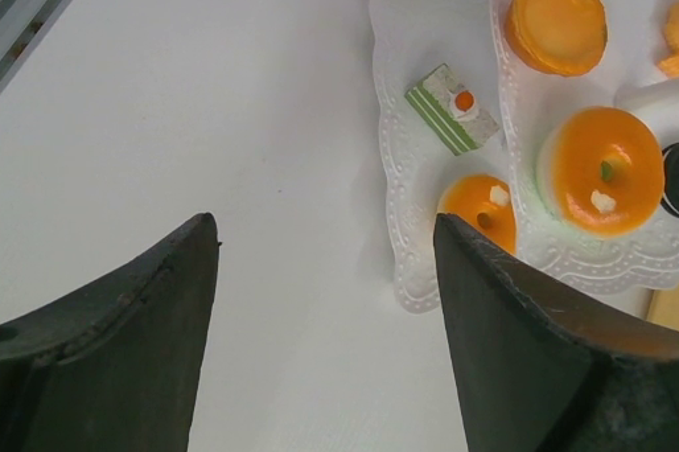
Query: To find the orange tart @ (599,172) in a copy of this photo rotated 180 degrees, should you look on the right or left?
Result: left
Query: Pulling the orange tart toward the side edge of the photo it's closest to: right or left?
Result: right
